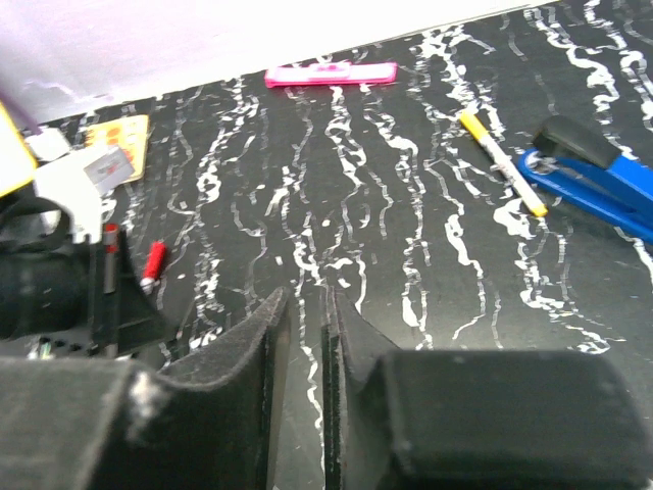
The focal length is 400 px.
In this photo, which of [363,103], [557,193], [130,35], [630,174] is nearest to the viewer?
[630,174]

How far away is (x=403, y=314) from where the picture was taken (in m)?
0.34

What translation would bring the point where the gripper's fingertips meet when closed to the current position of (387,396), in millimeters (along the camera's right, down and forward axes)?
(15, -1, -106)

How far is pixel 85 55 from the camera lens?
517 millimetres

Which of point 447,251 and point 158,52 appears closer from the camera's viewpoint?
point 447,251

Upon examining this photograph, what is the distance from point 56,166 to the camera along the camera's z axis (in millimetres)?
274

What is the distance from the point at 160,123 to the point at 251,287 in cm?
28.3

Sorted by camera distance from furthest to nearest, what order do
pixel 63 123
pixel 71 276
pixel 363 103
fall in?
pixel 63 123 → pixel 363 103 → pixel 71 276

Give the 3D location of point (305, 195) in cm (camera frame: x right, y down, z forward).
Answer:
(-2.3, -5.6, 42.1)

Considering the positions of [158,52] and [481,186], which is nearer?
[481,186]

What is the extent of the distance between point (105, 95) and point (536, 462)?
26.43 inches

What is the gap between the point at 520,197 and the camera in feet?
1.23

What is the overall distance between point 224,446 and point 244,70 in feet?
1.81

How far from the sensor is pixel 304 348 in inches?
13.59

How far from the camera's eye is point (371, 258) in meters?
0.37

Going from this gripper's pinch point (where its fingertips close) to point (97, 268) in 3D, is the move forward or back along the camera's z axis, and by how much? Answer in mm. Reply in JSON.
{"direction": "forward", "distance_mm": 123}

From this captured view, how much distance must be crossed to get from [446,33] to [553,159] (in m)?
0.24

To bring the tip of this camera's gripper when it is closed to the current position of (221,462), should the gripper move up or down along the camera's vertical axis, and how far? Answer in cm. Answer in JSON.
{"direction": "down", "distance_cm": 1.7}

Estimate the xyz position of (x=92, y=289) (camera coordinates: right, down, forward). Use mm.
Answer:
(-159, 27, 270)

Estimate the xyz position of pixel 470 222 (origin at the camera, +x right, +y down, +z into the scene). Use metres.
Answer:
(0.133, -0.025, 0.371)

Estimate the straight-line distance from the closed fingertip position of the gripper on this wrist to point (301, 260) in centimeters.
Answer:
23.7

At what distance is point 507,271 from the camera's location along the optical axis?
1.128ft

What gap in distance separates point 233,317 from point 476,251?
0.23 metres

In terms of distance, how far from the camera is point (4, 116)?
0.48 meters

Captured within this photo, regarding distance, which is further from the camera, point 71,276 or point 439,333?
point 439,333

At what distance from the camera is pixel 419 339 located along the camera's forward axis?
1.086ft
